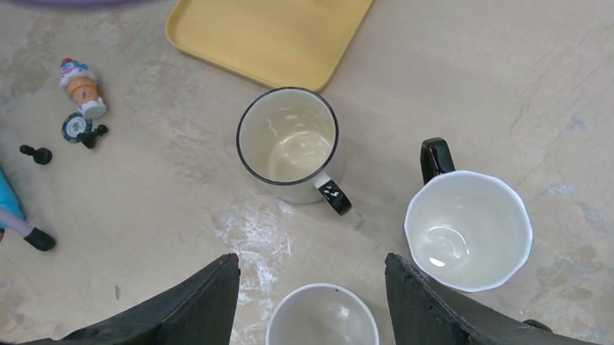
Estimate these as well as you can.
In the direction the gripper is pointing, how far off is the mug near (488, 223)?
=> The mug near (488, 223) is 11.0 cm ahead.
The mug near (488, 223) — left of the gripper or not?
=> No.
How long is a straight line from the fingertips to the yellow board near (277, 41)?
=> Around 37.4 cm to the yellow board.
